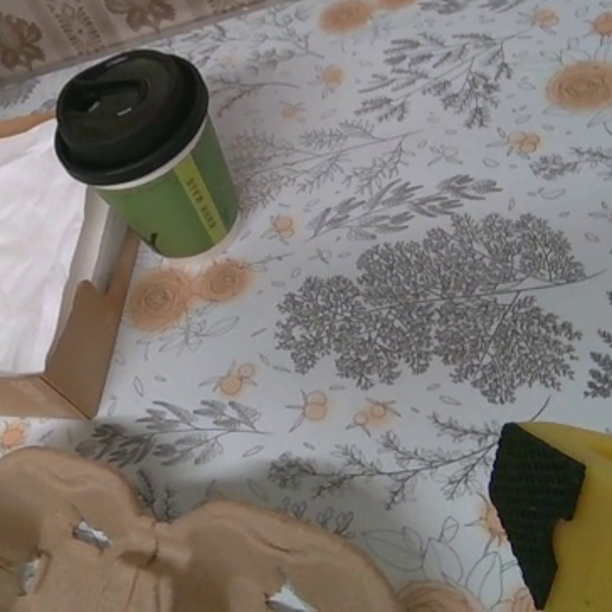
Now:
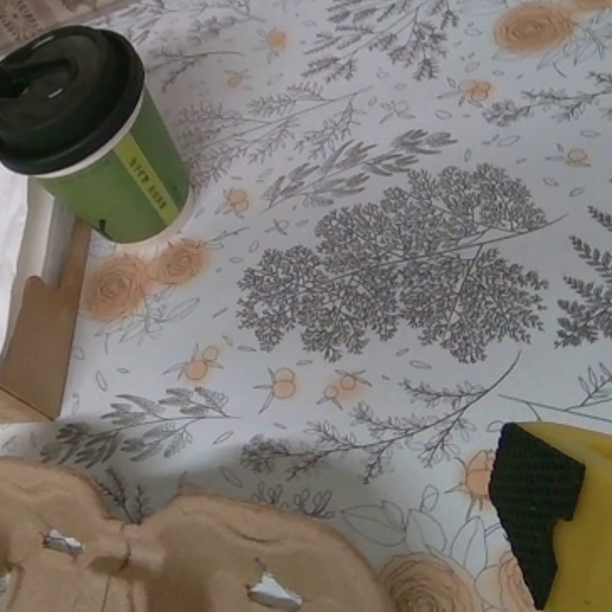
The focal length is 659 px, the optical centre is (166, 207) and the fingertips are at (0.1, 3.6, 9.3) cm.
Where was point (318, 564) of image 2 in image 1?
[338, 578]
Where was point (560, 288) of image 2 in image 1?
[594, 340]
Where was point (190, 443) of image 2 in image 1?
[221, 453]
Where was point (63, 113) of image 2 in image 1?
[130, 131]
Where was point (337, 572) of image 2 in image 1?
[355, 587]
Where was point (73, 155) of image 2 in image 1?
[136, 171]
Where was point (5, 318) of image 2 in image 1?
[56, 317]
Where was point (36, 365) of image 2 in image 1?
[79, 365]
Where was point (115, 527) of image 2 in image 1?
[146, 523]
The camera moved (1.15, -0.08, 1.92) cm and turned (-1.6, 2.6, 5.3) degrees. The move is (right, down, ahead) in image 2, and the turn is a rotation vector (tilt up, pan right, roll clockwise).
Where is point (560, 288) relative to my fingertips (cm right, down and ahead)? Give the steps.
In image 1: (594, 340)
Lens distortion: small
With the camera's turn undone = (594, 340) rotated by (1.6, -2.6, -5.3) degrees = (560, 280)
Shift in y = 280 - 288 = -8 px, too small to triangulate
Depth by eye ≈ 29.0 cm
Right of the camera ≈ 17.6 cm
Down from the camera ≈ 3.6 cm
Offset = (right, down, depth) - fingertips = (17.6, 3.6, 29.0) - (0.1, 3.6, 9.3) = (17.5, 0.0, 19.7) cm
Between the fingers? no
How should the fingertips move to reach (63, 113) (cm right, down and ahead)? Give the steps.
In image 1: (130, 131)
Lens distortion: small
With the camera's turn undone = (130, 131) rotated by (1.6, -2.6, -5.3) degrees = (92, 117)
Shift in x = 92 - 63 = 29 px
Pixels from centre = 92 - 166 = -74 px
Depth = (focal length × move right - pixels from centre × move ahead) / shift = (659 × 1.15 - (-74) × 1.92) / 29 = (757.85 - (-142.08)) / 29 = 899.93 / 29 = 31.0 cm
Right of the camera = (x - centre x) × depth / focal length = (63 - 166) × 31.0 / 659 = -4.8 cm
Down from the camera = (y - centre y) × depth / focal length = (113 - 207) × 31.0 / 659 = -4.4 cm
Offset = (right, down, depth) - fingertips = (-4.8, -4.4, 31.0) - (0.1, 3.6, 9.3) = (-4.9, -8.0, 21.7) cm
Between the fingers? no
